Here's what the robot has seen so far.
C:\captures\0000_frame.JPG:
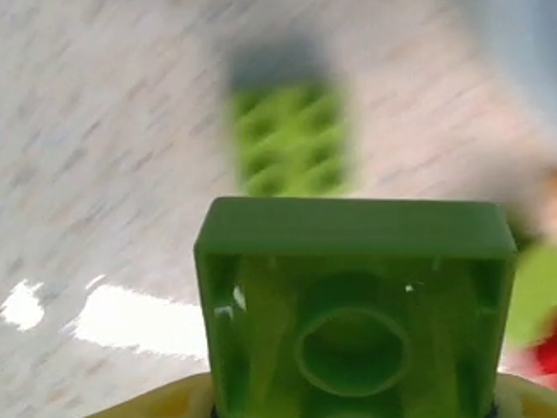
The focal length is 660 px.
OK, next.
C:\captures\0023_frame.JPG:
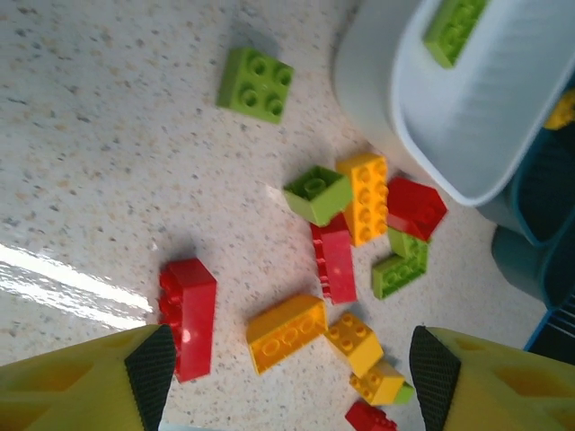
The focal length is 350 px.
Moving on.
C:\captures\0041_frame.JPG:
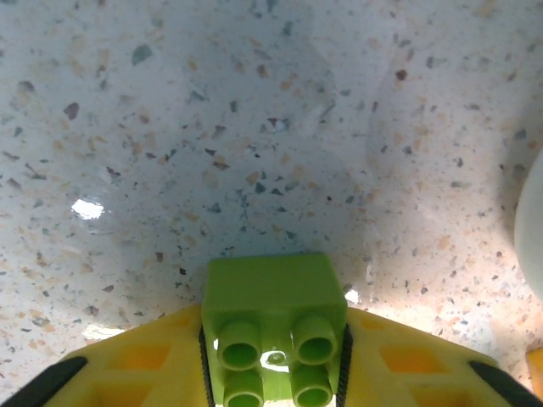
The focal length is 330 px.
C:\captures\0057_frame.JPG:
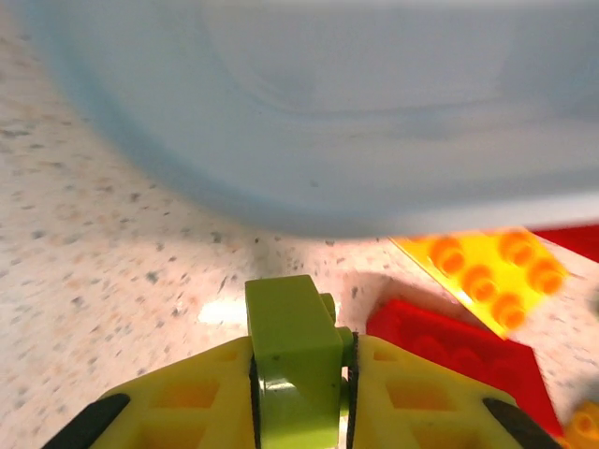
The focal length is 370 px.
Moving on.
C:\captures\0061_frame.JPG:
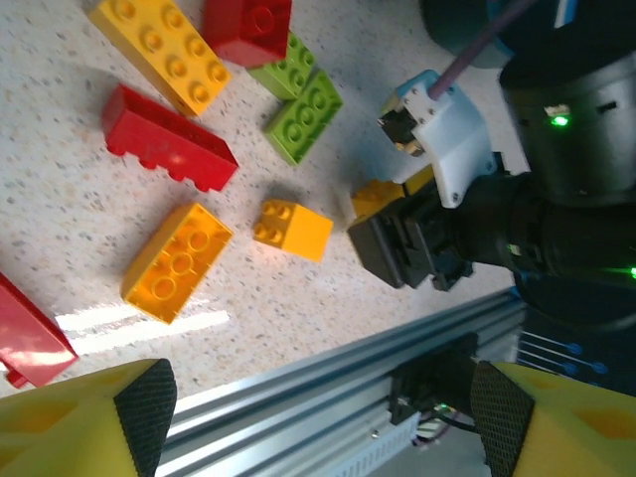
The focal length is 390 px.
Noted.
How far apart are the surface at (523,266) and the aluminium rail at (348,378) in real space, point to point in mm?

Approximately 221mm

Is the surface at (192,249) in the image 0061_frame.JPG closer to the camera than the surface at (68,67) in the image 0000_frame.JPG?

No

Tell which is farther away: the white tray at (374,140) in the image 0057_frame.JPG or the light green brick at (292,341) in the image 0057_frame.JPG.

The white tray

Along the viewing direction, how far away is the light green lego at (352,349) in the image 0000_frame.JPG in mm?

Approximately 75mm

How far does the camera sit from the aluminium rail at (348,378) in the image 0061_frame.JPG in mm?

Approximately 378mm

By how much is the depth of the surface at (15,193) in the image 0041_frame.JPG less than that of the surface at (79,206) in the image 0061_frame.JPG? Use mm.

119mm

